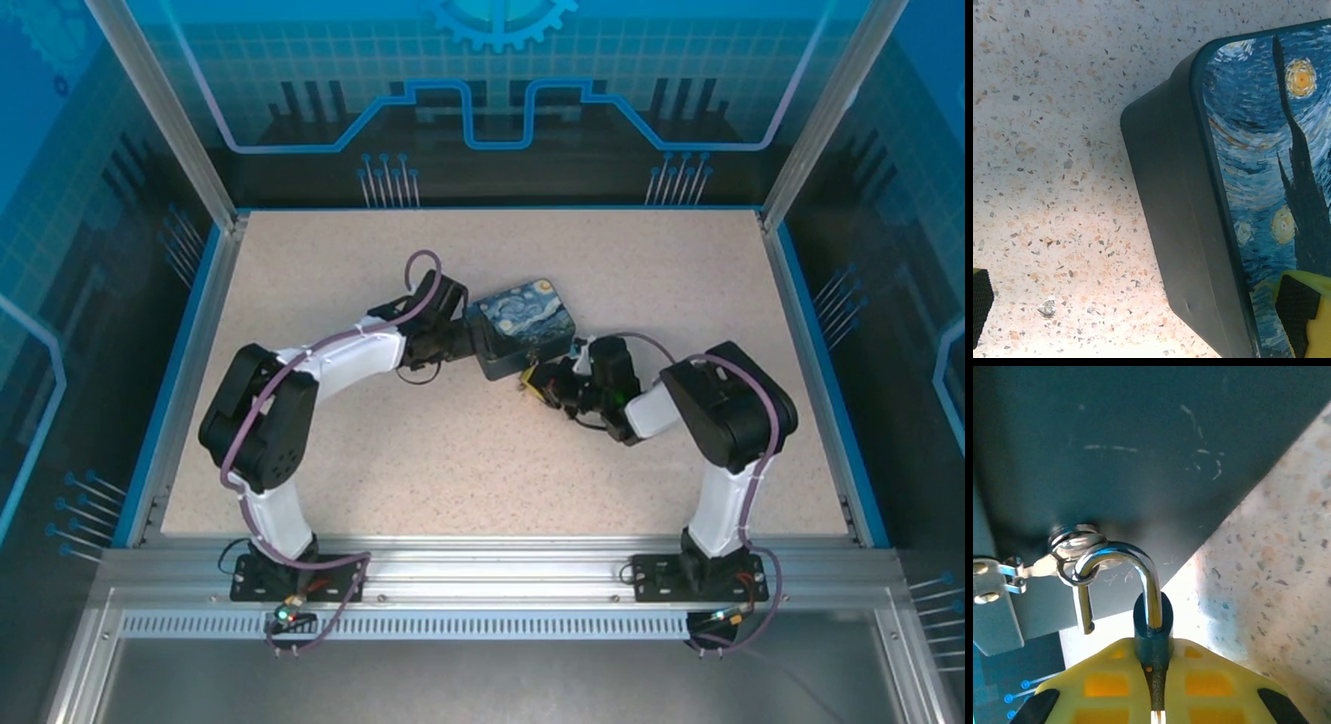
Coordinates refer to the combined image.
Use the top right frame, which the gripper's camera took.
**Does the extended centerline of the gripper come within 3 centimetres of the box at (1291, 163)? (Y/N)**
N

**By how much should the gripper move forward to bring its tips level with the box at (1291, 163) in cm?**
approx. 1.9 centimetres

